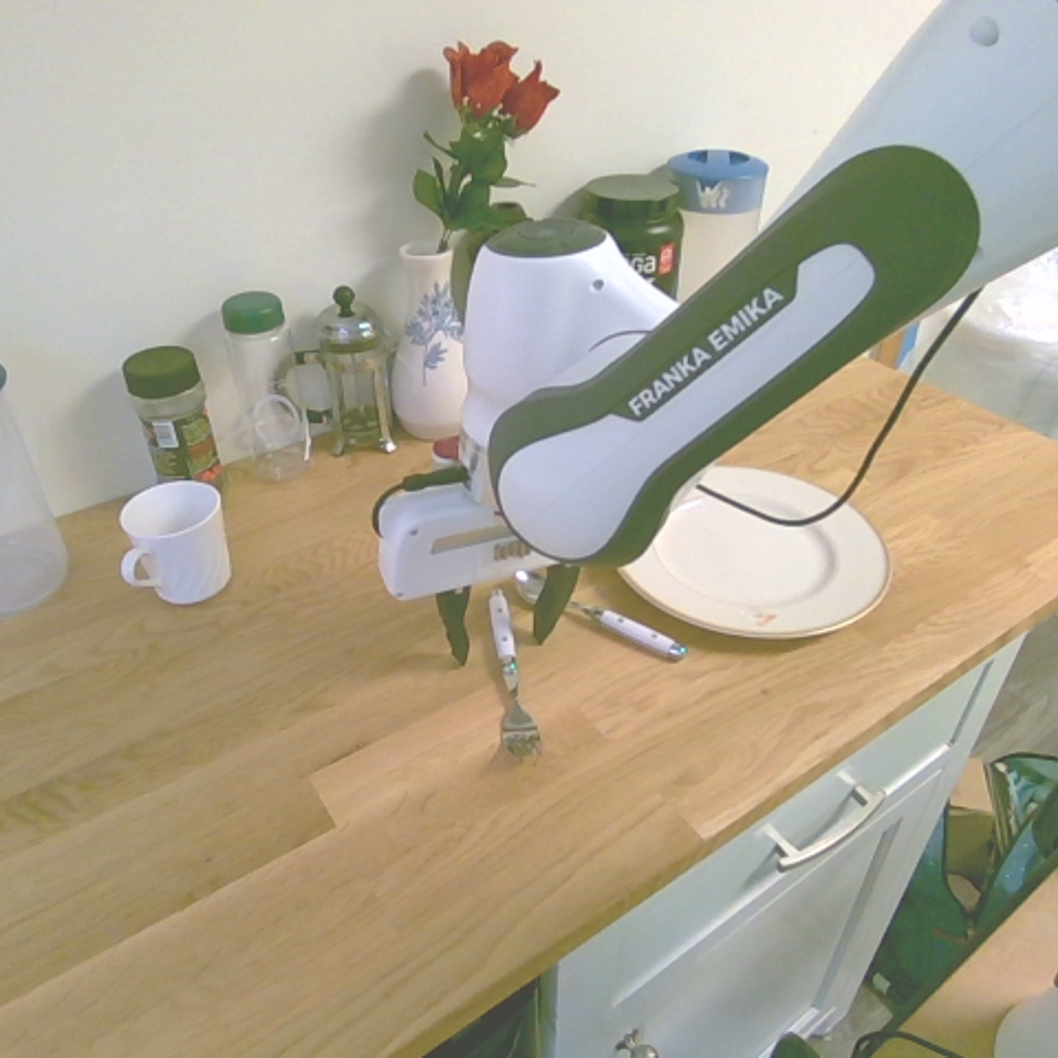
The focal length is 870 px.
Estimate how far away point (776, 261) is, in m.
0.329
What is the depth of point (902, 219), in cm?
30.5
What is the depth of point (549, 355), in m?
0.492
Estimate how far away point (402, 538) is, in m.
0.570
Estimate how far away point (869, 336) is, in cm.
32.8
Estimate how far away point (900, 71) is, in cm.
32.2
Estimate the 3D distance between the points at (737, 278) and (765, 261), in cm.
1.3
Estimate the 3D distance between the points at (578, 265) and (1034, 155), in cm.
22.1
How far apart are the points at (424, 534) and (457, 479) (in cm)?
4.3
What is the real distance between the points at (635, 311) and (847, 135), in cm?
15.8
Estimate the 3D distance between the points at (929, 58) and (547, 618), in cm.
47.8
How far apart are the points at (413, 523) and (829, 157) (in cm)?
33.0
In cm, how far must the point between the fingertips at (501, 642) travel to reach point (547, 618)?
4.3
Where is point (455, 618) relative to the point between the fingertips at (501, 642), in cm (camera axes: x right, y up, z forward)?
-3.4, 2.6, -6.0
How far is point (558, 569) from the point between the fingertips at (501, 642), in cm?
8.9
